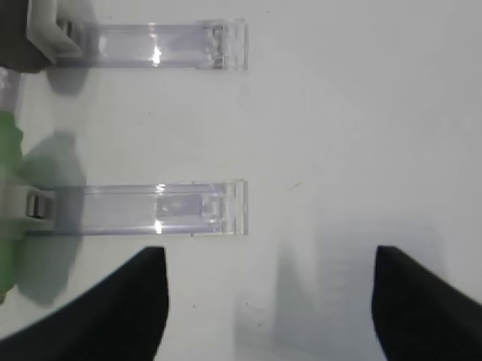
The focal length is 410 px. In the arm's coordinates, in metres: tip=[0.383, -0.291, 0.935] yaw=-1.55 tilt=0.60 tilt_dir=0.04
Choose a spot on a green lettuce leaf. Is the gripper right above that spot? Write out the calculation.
Green lettuce leaf: at (7, 258)
Going straight down, the gripper lands at: (272, 277)
Offset right in the image ≈ -0.162 m
Offset up in the image ≈ 0.010 m
Image right, in the arm's axes = (cos(yaw), sin(yaw)) = (cos(-1.55), sin(-1.55)) = (0.021, -1.000)
Image up, in the arm's axes = (-sin(yaw), cos(yaw)) = (1.000, 0.021)
Move = offset right · image right + offset up · image up = -0.162 · (0.021, -1.000) + 0.010 · (1.000, 0.021) = (0.007, 0.162) m
Goal = tip + move = (0.383, -0.291) + (0.007, 0.162) = (0.390, -0.129) m
Distance to move = √(0.007² + 0.162²) = 0.162 m
Lined up (within 0.02 m)? 0.162 ≥ 0.02, so no
